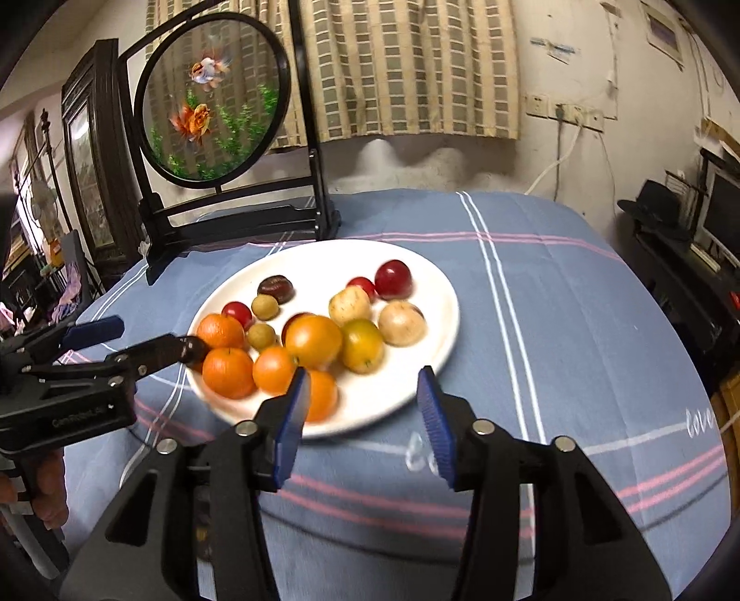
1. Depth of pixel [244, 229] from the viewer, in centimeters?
42.5 cm, roughly.
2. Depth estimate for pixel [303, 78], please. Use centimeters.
28.0 cm from the camera.
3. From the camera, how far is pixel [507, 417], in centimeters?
Roughly 17.2 cm from the viewpoint.
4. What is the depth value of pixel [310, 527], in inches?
Somewhere near 5.2 in.
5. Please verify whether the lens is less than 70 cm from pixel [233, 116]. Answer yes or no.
Yes
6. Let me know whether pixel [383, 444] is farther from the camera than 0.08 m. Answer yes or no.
Yes
